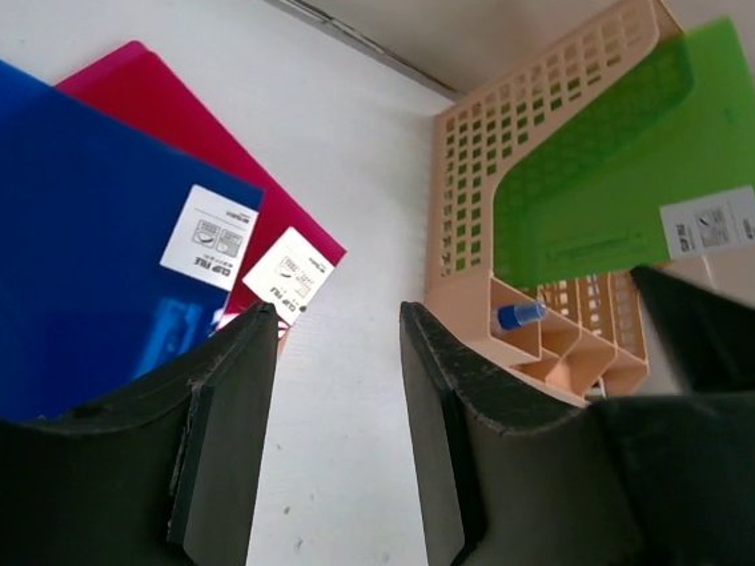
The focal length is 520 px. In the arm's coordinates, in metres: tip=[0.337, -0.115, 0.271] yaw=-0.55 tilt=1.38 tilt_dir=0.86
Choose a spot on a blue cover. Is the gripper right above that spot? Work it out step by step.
Blue cover: at (56, 203)
Where the gripper would land: (104, 408)
Offset right in the picture ≈ -0.055 m
Offset up in the picture ≈ 0.126 m
Picture right, in the arm's axes = (cos(yaw), sin(yaw)) = (cos(-0.55), sin(-0.55)) = (0.853, -0.523)
Picture up, in the arm's axes = (-sin(yaw), cos(yaw)) = (0.523, 0.853)
Move = offset right · picture right + offset up · picture up = -0.055 · (0.853, -0.523) + 0.126 · (0.523, 0.853) = (0.019, 0.136) m
Target = tip + move = (0.337, -0.115) + (0.019, 0.136) = (0.356, 0.021) m
Distance to move = √(0.019² + 0.136²) = 0.137 m
Lined up (within 0.02 m)? 0.137 ≥ 0.02, so no
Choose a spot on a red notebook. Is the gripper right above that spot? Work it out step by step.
Red notebook: at (290, 256)
Where the gripper would land: (104, 408)
Offset right in the picture ≈ 0.119 m
Offset up in the picture ≈ 0.131 m
Picture right, in the arm's axes = (cos(yaw), sin(yaw)) = (cos(-0.55), sin(-0.55)) = (0.853, -0.523)
Picture up, in the arm's axes = (-sin(yaw), cos(yaw)) = (0.523, 0.853)
Move = offset right · picture right + offset up · picture up = 0.119 · (0.853, -0.523) + 0.131 · (0.523, 0.853) = (0.170, 0.050) m
Target = tip + move = (0.337, -0.115) + (0.170, 0.050) = (0.507, -0.065) m
Distance to move = √(0.170² + 0.050²) = 0.177 m
Lined up (within 0.02 m)? 0.177 ≥ 0.02, so no
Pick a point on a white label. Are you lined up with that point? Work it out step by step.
White label: at (213, 227)
Where the gripper would land: (104, 408)
Offset right in the picture ≈ 0.046 m
Offset up in the picture ≈ 0.131 m
Picture right, in the arm's axes = (cos(yaw), sin(yaw)) = (cos(-0.55), sin(-0.55)) = (0.853, -0.523)
Picture up, in the arm's axes = (-sin(yaw), cos(yaw)) = (0.523, 0.853)
Move = offset right · picture right + offset up · picture up = 0.046 · (0.853, -0.523) + 0.131 · (0.523, 0.853) = (0.108, 0.088) m
Target = tip + move = (0.337, -0.115) + (0.108, 0.088) = (0.445, -0.027) m
Distance to move = √(0.108² + 0.088²) = 0.139 m
Lined up (within 0.02 m)? 0.139 ≥ 0.02, so no
